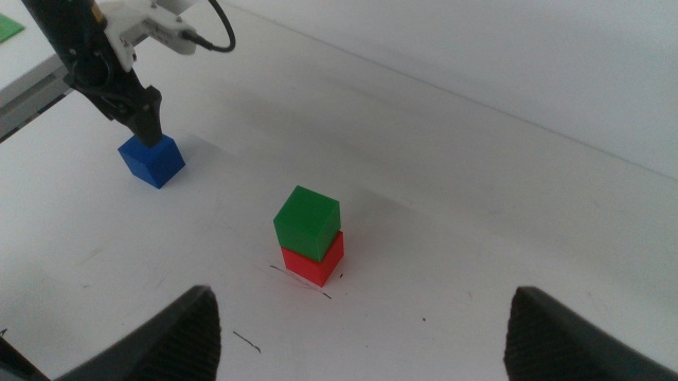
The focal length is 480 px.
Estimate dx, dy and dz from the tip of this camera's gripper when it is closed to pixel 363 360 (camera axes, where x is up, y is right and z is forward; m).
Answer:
(-0.139, 0.025, 0.370)

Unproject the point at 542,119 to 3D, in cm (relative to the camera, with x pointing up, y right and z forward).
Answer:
(10.3, 29.3, 66.7)

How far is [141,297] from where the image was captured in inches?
21.34

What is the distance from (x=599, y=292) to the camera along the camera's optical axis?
522mm

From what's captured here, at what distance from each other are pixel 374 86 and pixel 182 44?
30.9 centimetres

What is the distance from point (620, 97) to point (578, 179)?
0.11 meters

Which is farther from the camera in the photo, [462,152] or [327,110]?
[327,110]

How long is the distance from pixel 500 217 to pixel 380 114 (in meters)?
0.23

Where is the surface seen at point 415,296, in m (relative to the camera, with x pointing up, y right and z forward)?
(-0.115, 0.092, 0.528)

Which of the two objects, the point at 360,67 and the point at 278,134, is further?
the point at 360,67

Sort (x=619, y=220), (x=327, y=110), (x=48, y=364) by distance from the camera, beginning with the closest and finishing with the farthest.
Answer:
(x=48, y=364), (x=619, y=220), (x=327, y=110)

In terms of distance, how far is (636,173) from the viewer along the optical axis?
61.8 cm

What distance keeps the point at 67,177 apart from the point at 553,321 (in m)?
0.69

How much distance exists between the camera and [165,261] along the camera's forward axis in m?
0.57

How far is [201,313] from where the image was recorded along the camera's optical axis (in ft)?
0.34

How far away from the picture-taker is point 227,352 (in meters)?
0.50

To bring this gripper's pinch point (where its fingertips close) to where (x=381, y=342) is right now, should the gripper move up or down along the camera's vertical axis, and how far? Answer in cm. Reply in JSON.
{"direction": "down", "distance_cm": 12.3}

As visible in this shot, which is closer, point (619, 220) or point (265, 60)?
point (619, 220)

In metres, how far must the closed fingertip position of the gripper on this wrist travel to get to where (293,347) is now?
0.40

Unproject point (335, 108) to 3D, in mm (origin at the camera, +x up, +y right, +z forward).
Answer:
(126, 5, 712)

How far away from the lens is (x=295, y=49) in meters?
0.81

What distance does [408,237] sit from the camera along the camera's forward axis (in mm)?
574

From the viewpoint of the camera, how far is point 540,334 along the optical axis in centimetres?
10.1

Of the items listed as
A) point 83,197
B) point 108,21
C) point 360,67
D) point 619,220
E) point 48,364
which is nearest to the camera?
point 108,21

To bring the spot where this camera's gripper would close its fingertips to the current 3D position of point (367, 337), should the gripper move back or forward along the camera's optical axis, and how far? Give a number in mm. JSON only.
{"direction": "forward", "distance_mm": 384}

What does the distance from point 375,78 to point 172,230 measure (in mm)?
383
